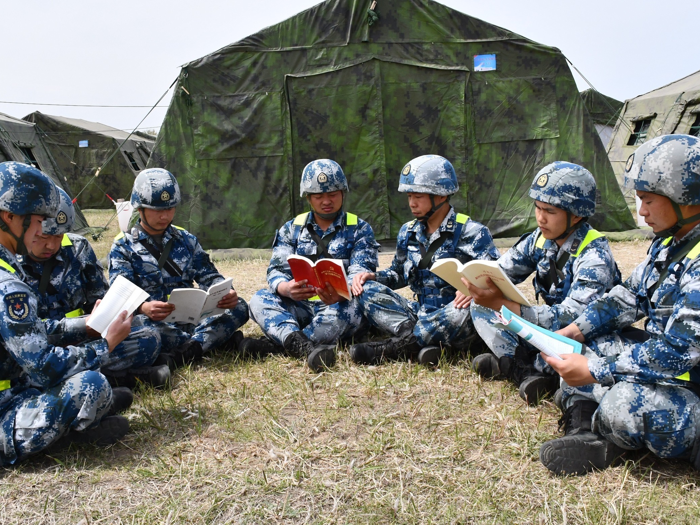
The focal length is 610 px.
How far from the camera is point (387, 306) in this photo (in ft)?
14.8

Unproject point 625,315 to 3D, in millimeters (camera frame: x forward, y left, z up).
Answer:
(3184, -1445, -277)

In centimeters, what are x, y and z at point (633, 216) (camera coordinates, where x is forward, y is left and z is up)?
(1183, -554, 90)

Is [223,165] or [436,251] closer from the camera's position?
[436,251]

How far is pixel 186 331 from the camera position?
4.69 m

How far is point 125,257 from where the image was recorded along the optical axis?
4.52 metres

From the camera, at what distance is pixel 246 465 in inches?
113

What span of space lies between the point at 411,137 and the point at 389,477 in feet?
21.6

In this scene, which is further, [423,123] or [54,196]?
[423,123]

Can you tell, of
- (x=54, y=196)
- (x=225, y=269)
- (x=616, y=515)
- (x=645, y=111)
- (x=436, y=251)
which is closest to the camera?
(x=616, y=515)

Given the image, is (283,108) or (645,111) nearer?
(283,108)

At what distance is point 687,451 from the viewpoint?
252cm

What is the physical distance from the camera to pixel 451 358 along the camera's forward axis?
13.6 feet

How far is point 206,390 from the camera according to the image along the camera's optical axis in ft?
12.6

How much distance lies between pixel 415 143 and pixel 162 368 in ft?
18.6

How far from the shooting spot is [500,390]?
3627 mm

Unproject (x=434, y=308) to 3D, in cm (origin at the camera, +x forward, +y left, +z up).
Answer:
(450, -63, -34)

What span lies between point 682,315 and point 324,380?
7.32ft

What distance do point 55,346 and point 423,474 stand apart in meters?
1.80

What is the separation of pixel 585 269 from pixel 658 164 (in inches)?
38.1

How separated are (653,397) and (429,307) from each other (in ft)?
7.11

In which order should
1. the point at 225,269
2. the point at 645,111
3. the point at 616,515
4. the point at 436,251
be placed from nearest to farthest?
the point at 616,515 → the point at 436,251 → the point at 225,269 → the point at 645,111

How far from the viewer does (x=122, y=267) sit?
444 cm
